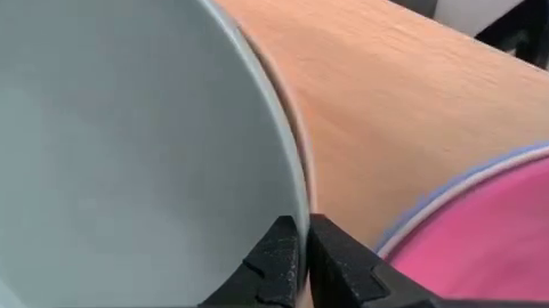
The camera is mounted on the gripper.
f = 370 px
Question: In terms of distance to the camera, which is greater: point (136,24) or point (43,60)?
Answer: point (43,60)

Question: Please compute the straight-line distance between point (494,63) and the magenta plate near (512,225). No need to be exact.
Answer: 67 mm

Question: Find the depth of the magenta plate near (512,225). No need to be exact.
Answer: 120 mm

Question: Tell me whether point (400,174) is closer to the camera than point (375,293).
Answer: no

Question: Estimate the distance from the camera to point (164,279). No need to be exact.
Answer: 145 mm

Question: Compared with point (240,78), is point (494,63) closer to the camera?
Answer: no

Question: Not the pixel distance, the real one: how far is point (164,279) from point (136,24)? No need to be exact.
Answer: 96 mm

